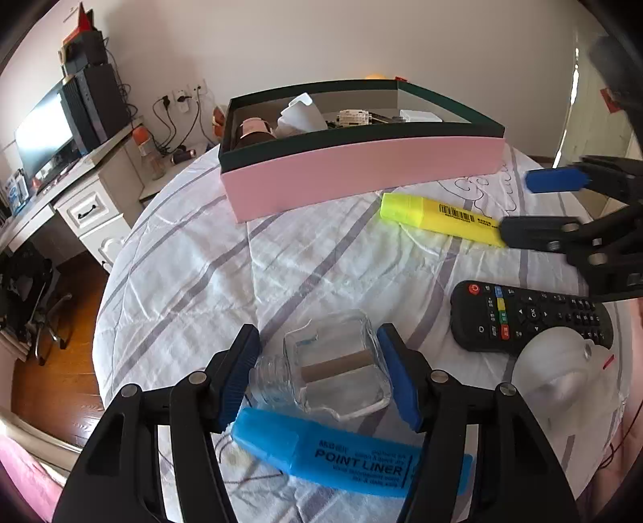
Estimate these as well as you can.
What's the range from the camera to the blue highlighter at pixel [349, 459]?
Approx. 2.8in
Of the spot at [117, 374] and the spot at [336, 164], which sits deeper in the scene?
The spot at [336, 164]
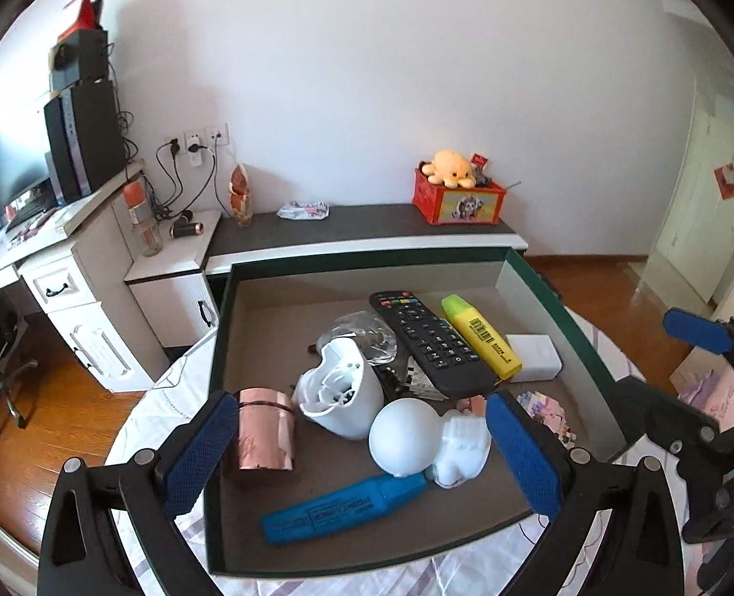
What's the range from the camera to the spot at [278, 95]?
Approx. 33.3in
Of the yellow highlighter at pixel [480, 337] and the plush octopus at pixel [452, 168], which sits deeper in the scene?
The plush octopus
